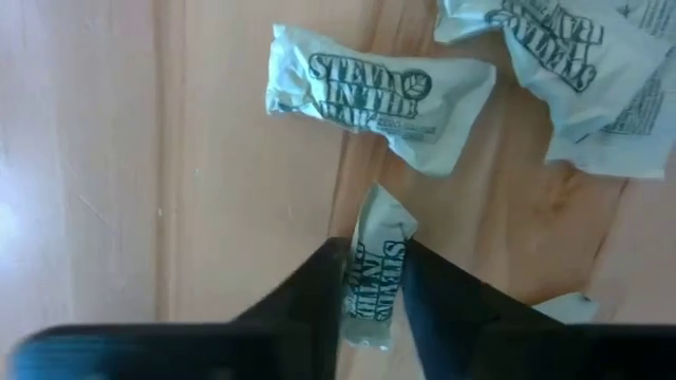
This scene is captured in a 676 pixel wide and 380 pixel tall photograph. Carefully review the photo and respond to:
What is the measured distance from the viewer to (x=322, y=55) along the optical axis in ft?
0.271

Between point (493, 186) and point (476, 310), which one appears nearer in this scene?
point (476, 310)

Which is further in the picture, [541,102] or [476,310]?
[541,102]

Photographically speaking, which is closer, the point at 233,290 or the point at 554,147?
the point at 554,147

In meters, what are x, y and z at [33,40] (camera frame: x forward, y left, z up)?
(0.096, 0.087, 0.043)

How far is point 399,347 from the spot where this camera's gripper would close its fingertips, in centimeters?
3.7

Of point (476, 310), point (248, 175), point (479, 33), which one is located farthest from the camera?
point (248, 175)

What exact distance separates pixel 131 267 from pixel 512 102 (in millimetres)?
130

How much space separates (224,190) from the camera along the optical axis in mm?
105

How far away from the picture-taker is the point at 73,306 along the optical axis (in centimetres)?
12.2

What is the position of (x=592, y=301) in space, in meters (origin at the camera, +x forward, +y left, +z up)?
(0.106, -0.079, -0.034)

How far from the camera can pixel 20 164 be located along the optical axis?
10.7cm

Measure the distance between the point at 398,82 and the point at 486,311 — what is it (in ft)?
0.184

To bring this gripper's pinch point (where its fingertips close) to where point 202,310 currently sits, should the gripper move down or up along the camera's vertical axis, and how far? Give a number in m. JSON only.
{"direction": "down", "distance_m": 0.022}

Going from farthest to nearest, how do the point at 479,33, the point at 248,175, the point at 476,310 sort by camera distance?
the point at 248,175, the point at 479,33, the point at 476,310

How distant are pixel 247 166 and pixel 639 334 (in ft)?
0.303

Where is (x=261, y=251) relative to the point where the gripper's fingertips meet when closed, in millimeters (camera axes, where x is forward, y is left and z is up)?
(1, 36, 0)

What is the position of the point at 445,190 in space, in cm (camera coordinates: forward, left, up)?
(10.1, -3.1, 0.1)

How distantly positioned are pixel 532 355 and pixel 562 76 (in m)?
0.068

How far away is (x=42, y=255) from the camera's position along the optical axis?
0.382 ft

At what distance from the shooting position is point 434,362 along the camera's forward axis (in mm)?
78

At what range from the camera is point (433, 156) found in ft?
0.313

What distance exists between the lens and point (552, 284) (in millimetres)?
108

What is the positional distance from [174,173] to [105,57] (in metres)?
0.037

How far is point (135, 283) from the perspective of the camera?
0.117 metres

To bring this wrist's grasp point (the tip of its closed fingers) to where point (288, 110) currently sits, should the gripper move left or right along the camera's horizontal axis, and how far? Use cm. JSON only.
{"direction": "left", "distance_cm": 2.4}
